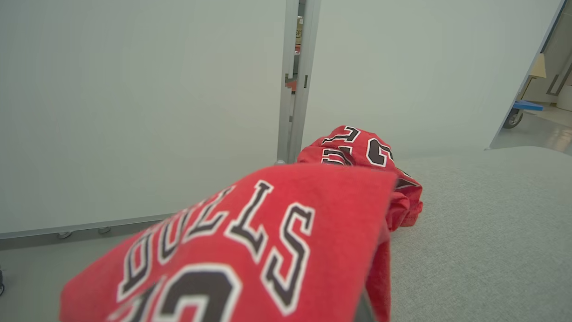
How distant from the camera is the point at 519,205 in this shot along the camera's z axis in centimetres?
38.7

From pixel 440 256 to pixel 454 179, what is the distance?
25.2cm

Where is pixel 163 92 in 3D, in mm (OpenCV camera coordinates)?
(-298, -167, 550)

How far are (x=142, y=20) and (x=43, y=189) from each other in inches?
19.87

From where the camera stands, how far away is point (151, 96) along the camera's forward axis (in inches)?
21.53

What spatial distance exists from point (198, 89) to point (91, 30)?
0.234 metres

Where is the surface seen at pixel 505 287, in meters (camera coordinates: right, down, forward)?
(0.253, 0.146, 0.247)

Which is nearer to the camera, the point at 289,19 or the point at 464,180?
the point at 464,180

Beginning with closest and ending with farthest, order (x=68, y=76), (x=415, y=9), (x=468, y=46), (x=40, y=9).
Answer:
(x=40, y=9), (x=68, y=76), (x=415, y=9), (x=468, y=46)

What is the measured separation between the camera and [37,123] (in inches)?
19.57

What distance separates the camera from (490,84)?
2.771 feet

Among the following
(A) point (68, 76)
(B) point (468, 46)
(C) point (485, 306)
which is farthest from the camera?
(B) point (468, 46)

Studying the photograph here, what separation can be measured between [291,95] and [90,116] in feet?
1.654

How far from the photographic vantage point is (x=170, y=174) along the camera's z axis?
65.3 centimetres

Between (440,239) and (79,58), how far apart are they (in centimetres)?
74.7

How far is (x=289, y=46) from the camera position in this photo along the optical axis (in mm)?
589

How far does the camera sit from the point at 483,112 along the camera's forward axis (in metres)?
0.907

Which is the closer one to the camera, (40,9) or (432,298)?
(432,298)

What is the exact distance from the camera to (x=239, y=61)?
22.41 inches

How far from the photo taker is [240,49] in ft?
1.826

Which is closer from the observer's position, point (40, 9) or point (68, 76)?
point (40, 9)

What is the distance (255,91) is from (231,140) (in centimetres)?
15.6

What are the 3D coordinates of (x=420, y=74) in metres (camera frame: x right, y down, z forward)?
(0.442, -0.285, 0.733)
